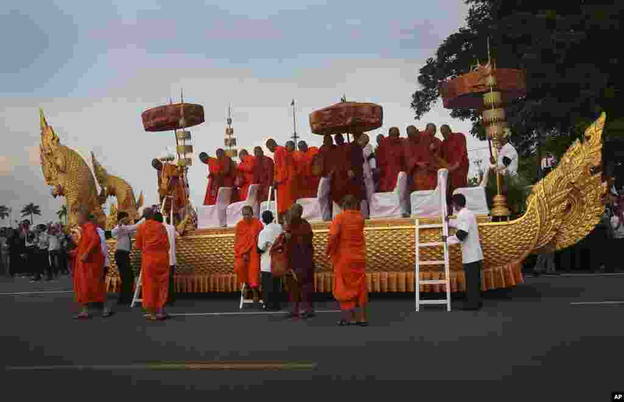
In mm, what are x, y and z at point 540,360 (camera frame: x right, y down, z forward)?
(1824, 1274, 5844)

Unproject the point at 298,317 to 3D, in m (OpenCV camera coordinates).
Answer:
(-0.17, 1.53, 9.62)

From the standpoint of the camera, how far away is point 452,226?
989cm

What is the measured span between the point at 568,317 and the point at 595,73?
14.5m

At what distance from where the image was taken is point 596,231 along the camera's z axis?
1542 cm

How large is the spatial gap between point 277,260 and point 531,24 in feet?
49.6

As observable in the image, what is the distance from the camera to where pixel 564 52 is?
21.3m

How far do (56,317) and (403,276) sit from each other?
5.12 meters

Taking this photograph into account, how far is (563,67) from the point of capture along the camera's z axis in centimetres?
2153

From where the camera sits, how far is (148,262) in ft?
32.1

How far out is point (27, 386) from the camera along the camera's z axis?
556 centimetres

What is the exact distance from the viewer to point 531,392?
4805 millimetres

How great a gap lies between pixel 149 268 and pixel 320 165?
3.65m

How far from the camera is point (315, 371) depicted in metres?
5.77

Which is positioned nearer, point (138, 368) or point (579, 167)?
point (138, 368)

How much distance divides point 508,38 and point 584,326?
1680cm

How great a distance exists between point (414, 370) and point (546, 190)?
5.91 m

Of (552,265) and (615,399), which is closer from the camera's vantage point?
(615,399)

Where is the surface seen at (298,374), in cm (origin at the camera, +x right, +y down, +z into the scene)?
(-11, 134, 567)

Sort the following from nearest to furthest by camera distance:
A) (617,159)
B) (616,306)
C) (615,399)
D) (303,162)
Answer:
(615,399) < (616,306) < (303,162) < (617,159)

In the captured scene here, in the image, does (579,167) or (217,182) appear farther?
(217,182)

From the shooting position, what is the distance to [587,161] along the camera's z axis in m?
10.8

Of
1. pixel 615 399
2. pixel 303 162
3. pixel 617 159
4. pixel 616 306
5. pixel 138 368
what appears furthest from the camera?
pixel 617 159
